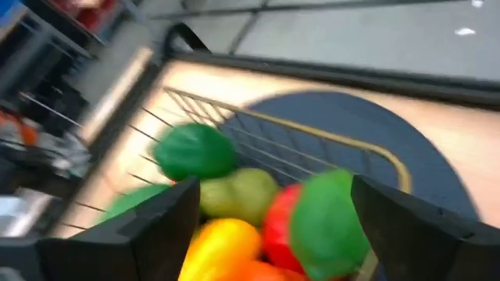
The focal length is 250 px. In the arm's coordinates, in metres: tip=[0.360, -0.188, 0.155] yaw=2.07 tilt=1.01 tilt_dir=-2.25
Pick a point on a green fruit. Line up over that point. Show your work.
Green fruit: pixel (332, 225)
Where the gripper would land: (316, 214)
Error right in the image ≈ 0.009 m
Error up in the image ≈ -0.007 m
Image right, in the arm's axes = (cos(yaw), sin(yaw)) = (cos(2.07), sin(2.07)) = (-0.479, 0.878)
Image up, in the arm's axes = (-sin(yaw), cos(yaw)) = (-0.878, -0.479)
Move = error right * image right + error up * image up = 0.009 * (-0.479, 0.878) + (-0.007) * (-0.878, -0.479) = (0.002, 0.011) m
Goal = tip + move = (0.360, -0.188) + (0.002, 0.011) = (0.362, -0.177) m
Length of the move = sqrt(0.002^2 + 0.011^2) = 0.011 m
Lined up before the move (within 0.02 m)? 0.011 < 0.02, so yes
